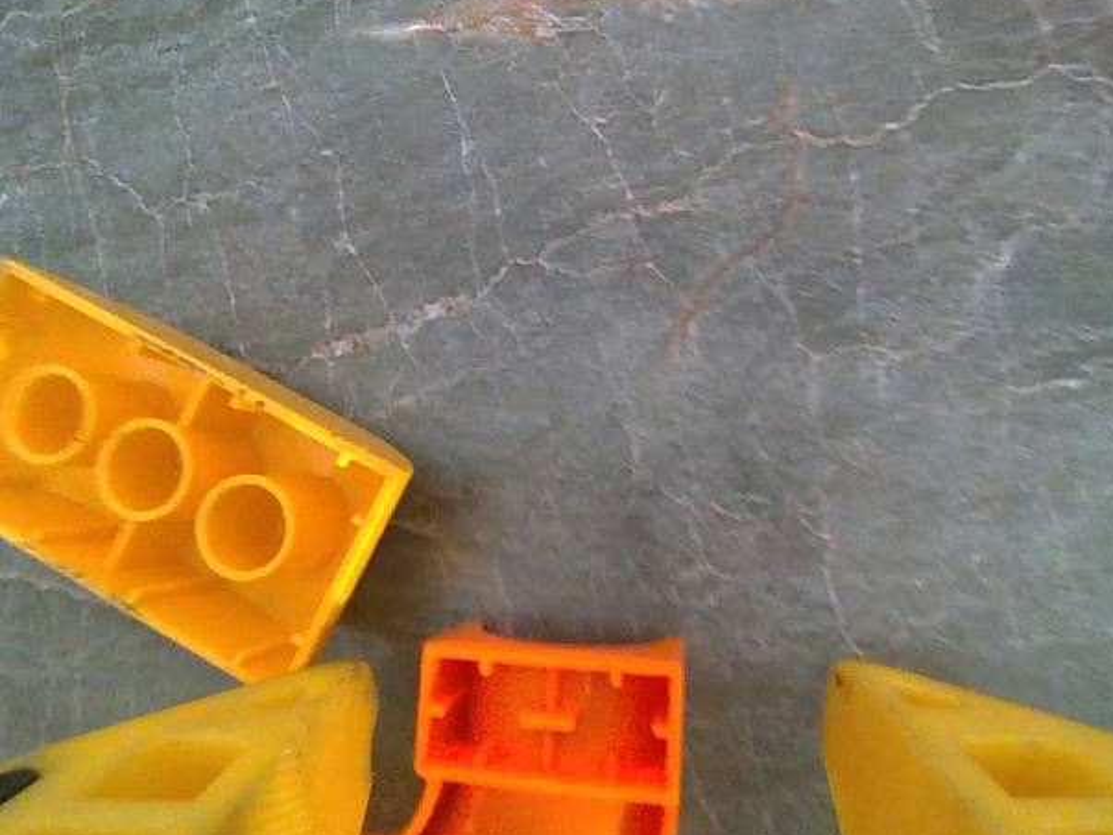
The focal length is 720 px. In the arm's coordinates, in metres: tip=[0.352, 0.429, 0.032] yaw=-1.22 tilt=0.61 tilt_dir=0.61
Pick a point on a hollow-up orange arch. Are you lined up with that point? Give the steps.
Hollow-up orange arch: pixel (550, 719)
Spot straight below the gripper: (601, 696)
Offset right in the image ≈ -0.005 m
Offset up in the image ≈ -0.001 m
Image right, in the arm's axes = (cos(yaw), sin(yaw)) = (cos(-1.22), sin(-1.22)) = (0.344, -0.939)
Image up, in the arm's axes = (-sin(yaw), cos(yaw)) = (0.939, 0.344)
Move = offset right * image right + offset up * image up = -0.005 * (0.344, -0.939) + (-0.001) * (0.939, 0.344) = (-0.003, 0.004) m
Goal = tip + move = (0.352, 0.429) + (-0.003, 0.004) = (0.349, 0.433) m
Distance to move = sqrt((-0.003)^2 + 0.004^2) = 0.005 m
Lined up (within 0.02 m)? 0.005 < 0.02, so yes
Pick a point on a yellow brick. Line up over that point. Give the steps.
Yellow brick: pixel (167, 521)
Spot straight below the gripper: (601, 696)
Offset right in the image ≈ -0.057 m
Offset up in the image ≈ 0.022 m
Image right, in the arm's axes = (cos(yaw), sin(yaw)) = (cos(-1.22), sin(-1.22)) = (0.344, -0.939)
Image up, in the arm's axes = (-sin(yaw), cos(yaw)) = (0.939, 0.344)
Move = offset right * image right + offset up * image up = -0.057 * (0.344, -0.939) + 0.022 * (0.939, 0.344) = (0.001, 0.061) m
Goal = tip + move = (0.352, 0.429) + (0.001, 0.061) = (0.353, 0.490) m
Distance to move = sqrt(0.001^2 + 0.061^2) = 0.061 m
Lined up before moving (within 0.02 m)? 0.061 >= 0.02, so no
